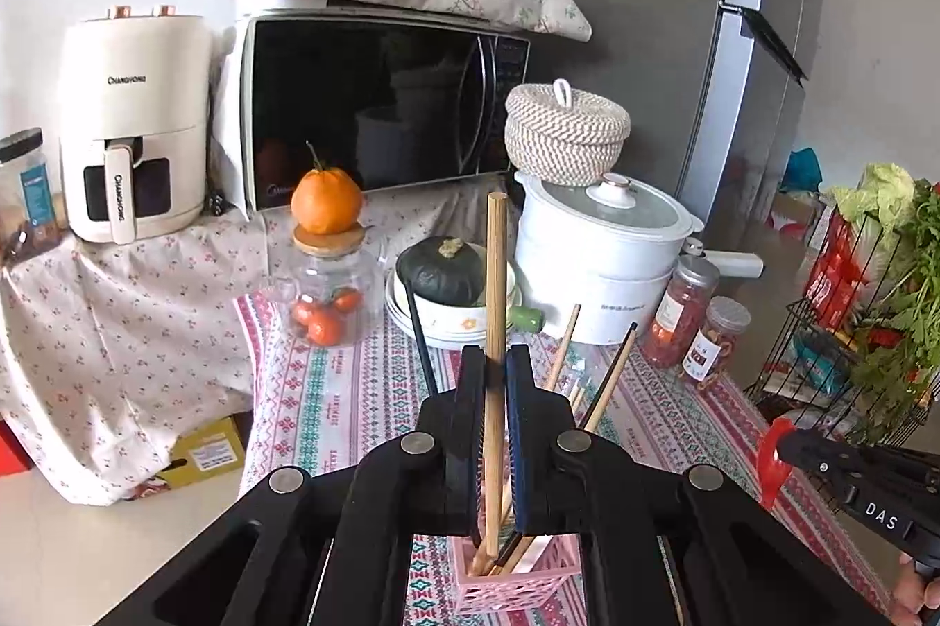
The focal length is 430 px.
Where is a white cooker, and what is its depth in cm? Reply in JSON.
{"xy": [599, 246], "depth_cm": 47.4}
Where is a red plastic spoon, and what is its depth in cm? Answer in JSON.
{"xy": [773, 471], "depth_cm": 19.0}
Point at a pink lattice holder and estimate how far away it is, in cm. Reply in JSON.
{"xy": [518, 590], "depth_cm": 21.3}
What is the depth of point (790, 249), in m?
2.118
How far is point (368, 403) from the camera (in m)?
0.408
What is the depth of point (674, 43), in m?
0.648
